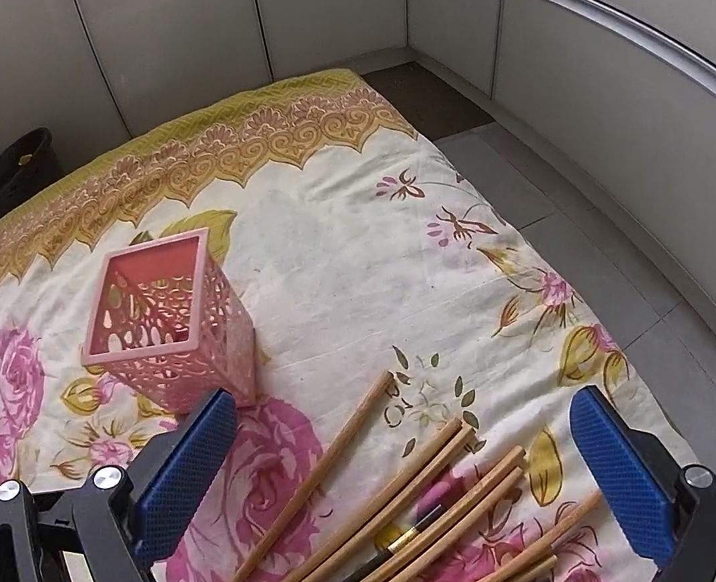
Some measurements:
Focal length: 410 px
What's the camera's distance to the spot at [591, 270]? 65.4 cm
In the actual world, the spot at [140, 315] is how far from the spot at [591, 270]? 69.7 cm
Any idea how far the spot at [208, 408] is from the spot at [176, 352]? 9.2 cm
